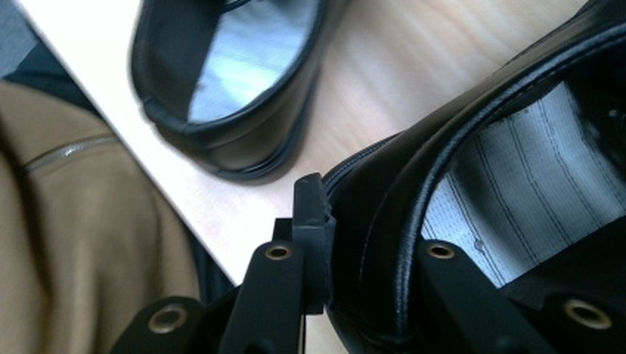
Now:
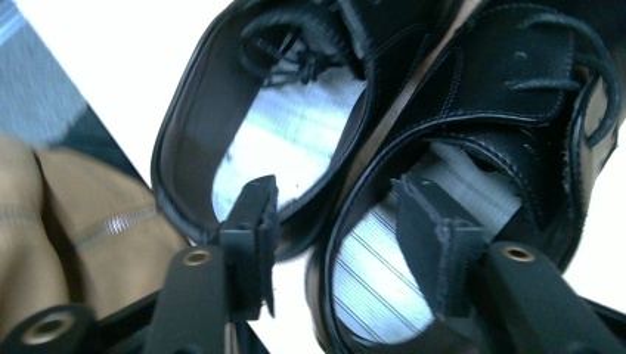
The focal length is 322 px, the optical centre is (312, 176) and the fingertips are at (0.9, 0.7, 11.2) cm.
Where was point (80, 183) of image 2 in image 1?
[31, 112]
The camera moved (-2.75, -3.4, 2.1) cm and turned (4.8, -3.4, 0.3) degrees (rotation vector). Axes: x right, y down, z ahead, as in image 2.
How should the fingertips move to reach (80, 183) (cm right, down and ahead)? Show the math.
Same point in image 1: (31, 112)
Lens distortion: small
With the camera's turn undone = (31, 112) rotated by (-4.8, 3.4, -0.3) degrees = (66, 143)
Shift in y = 143 - 183 = -40 px
Pixels from centre = 143 - 176 = -33 px
Depth = (focal length · move down - pixels from centre · move ahead) / shift = (322 · (-3.4) - (-33) · 2.1) / (-40) = (-1094.8 - (-69.3)) / (-40) = -1025.5 / (-40) = 25.6 cm
Right of the camera ≈ -18.7 cm
Down from the camera ≈ 0.6 cm
Offset = (right, down, depth) - fingertips = (-18.7, 0.6, 25.6) - (0.9, 0.7, 11.2) = (-19.6, -0.1, 14.4) cm
If I closed now, would that point be between the fingertips? no
